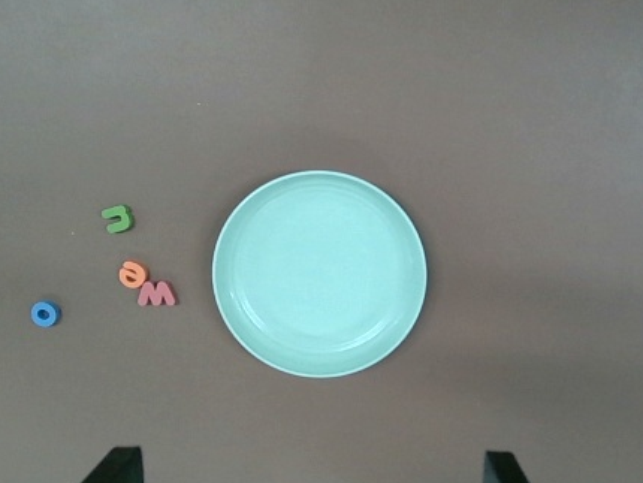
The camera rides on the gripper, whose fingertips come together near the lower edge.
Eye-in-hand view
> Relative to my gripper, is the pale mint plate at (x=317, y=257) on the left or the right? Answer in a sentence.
To grasp the pale mint plate at (x=317, y=257), the jaws have to slide left.
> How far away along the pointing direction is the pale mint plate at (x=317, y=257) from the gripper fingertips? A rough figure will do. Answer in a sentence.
Projected onto the approach axis, the distance from the fingertips to the pale mint plate at (x=317, y=257) comes to 0.40 m.
